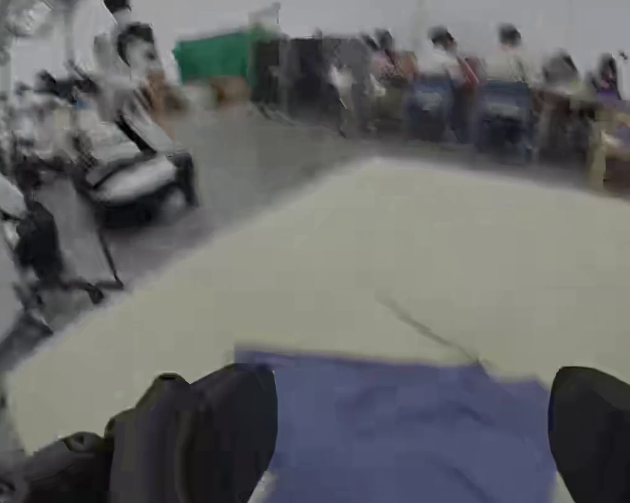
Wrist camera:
The distance between the lens and the surface at [461, 43] is 470 centimetres.
The z-distance from the camera to the surface at [406, 199] is 105 centimetres.
The distance between the lens and the surface at [460, 279] is 67 centimetres.
The camera is separated from the surface at [588, 32] by 342 centimetres.
The surface at [286, 138] is at a depth of 394 centimetres.
